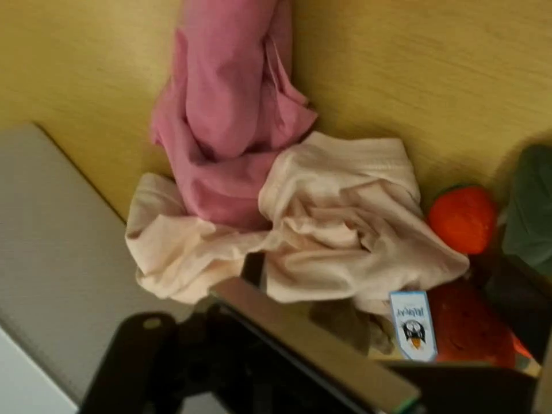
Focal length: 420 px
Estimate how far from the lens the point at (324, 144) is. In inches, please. Around 12 inches.
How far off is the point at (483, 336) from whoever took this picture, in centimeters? Maybe 25 centimeters.
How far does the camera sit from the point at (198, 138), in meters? It's 0.30 meters away.
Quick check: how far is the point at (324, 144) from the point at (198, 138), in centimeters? Roughly 9 centimeters in a straight line.
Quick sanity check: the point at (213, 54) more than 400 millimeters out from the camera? No.
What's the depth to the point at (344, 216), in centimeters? Looks like 30 centimeters.
